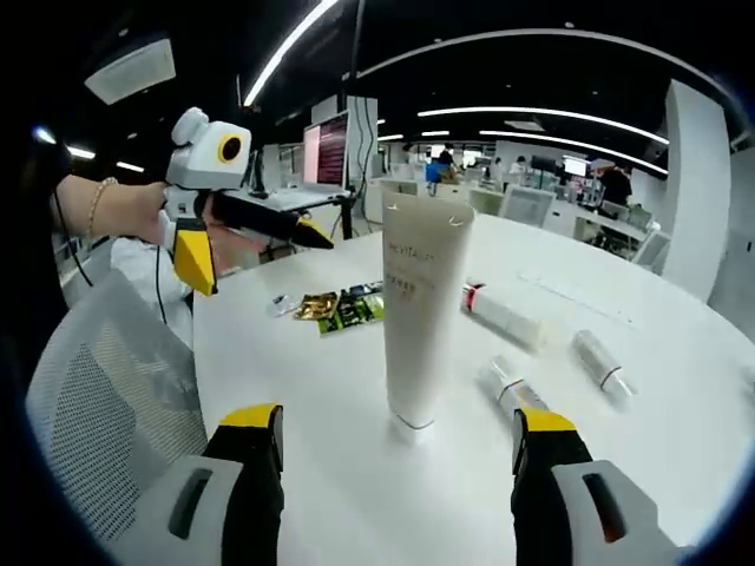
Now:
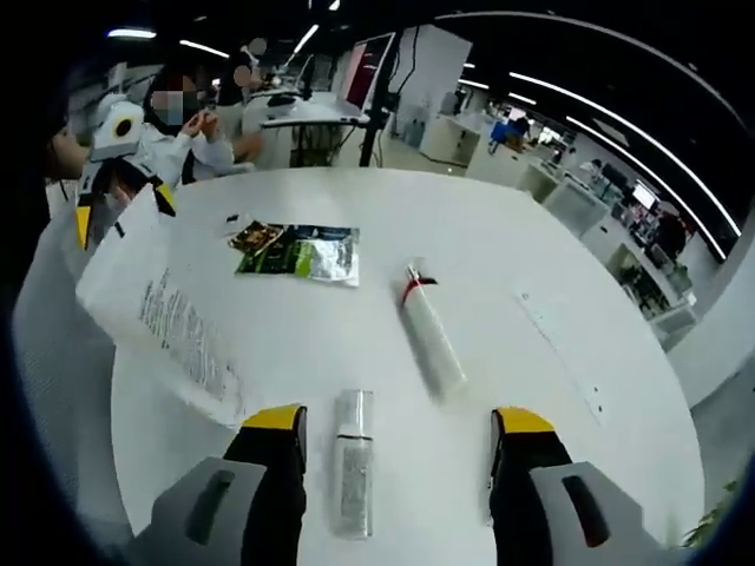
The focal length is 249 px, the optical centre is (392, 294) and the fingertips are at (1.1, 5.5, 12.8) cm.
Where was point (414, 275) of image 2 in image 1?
[467, 286]
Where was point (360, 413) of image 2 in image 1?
[504, 369]
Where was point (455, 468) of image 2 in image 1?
[575, 388]
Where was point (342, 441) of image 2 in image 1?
[508, 390]
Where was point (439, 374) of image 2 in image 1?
[524, 339]
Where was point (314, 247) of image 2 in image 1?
[375, 298]
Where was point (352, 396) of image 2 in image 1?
[490, 364]
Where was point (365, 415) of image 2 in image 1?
[507, 370]
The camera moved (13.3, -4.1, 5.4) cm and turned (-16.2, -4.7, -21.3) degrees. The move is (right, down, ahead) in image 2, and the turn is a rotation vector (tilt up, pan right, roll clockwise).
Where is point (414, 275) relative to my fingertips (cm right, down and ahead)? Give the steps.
Match in image 1: (467, 286)
Lens distortion: small
With the camera's turn undone = (467, 286) rotated by (16.2, 4.7, 21.3) degrees = (504, 248)
Disparity in x = 504 - 414 = 90 px
Pixels from centre = 504 - 392 = 112 px
Depth = (focal length * move right - pixels from centre * move ahead) / disparity = (249 * 13.3 - 112 * 5.4) / 90 = (3311.7 - 604.8) / 90 = 2706.9 / 90 = 30.1 cm
Right of the camera = (x - centre x) * depth / focal length = (414 - 392) * 30.1 / 249 = 2.7 cm
Down from the camera = (y - centre y) * depth / focal length = (275 - 294) * 30.1 / 249 = -2.3 cm
From the fingertips = (right, down, depth) - fingertips = (2.7, -2.3, 30.1) - (1.1, 5.5, 12.8) = (1.6, -7.8, 17.3) cm
Between the fingers? no
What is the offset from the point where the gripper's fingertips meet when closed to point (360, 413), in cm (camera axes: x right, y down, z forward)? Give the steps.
Match in image 1: (504, 369)
Lens distortion: too large to triangulate
Depth ≈ 17.8 cm
Right of the camera ≈ -2.5 cm
Down from the camera ≈ 9.3 cm
From the fingertips = (right, down, depth) - fingertips = (-2.5, 9.3, 17.8) - (1.1, 5.5, 12.8) = (-3.6, 3.8, 5.0) cm
Between the fingers? no
